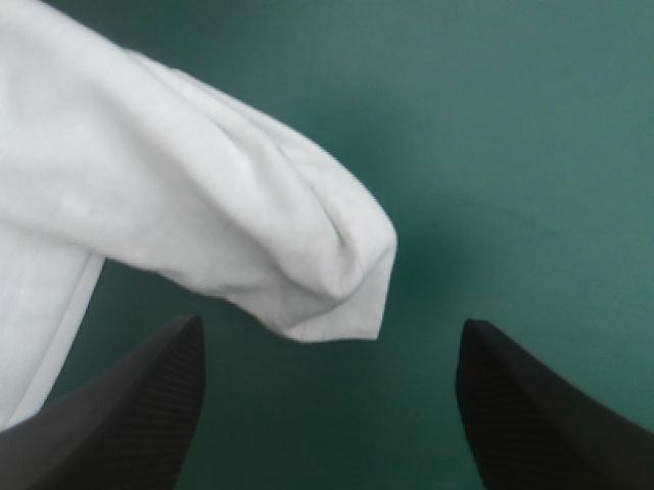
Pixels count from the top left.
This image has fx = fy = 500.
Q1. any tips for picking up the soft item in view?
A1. Pinch a raised fold gently between the fingers and lift slowly so it doesn't slip or snag.

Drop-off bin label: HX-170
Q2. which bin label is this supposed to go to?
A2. It should go to the bin labelled HX-170.

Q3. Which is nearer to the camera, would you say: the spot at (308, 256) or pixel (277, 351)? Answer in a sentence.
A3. The spot at (308, 256) is closer to the camera.

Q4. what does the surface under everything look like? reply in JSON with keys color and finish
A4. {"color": "dark green", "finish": "smooth and plain"}

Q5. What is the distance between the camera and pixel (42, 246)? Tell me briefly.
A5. 0.159 m or so.

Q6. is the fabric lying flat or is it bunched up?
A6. It's bunched and folded over itself rather than lying flat.

